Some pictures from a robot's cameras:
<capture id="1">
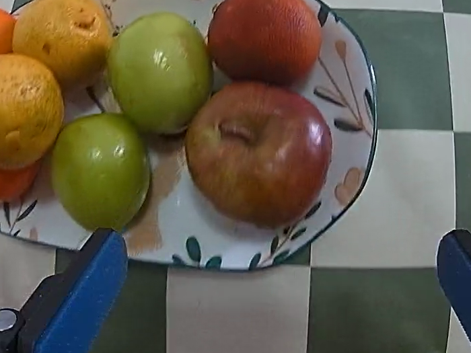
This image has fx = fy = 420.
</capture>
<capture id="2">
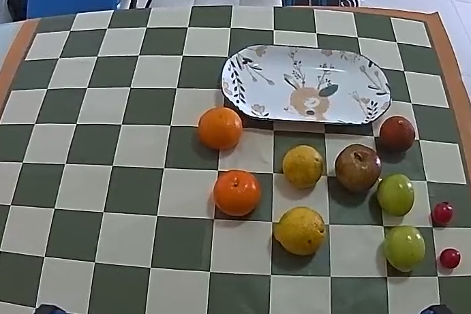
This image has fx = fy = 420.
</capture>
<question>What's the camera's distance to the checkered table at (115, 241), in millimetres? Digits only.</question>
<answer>542</answer>
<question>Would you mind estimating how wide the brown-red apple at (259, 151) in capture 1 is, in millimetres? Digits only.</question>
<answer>60</answer>
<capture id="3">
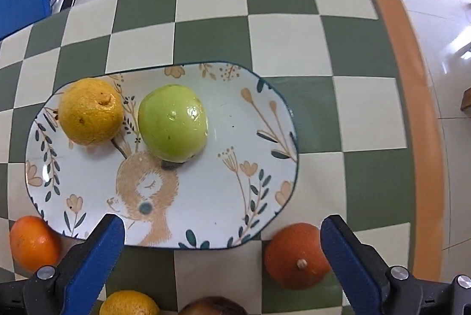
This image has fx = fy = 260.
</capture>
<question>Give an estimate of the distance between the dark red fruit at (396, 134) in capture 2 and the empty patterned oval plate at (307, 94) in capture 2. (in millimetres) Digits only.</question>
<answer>155</answer>
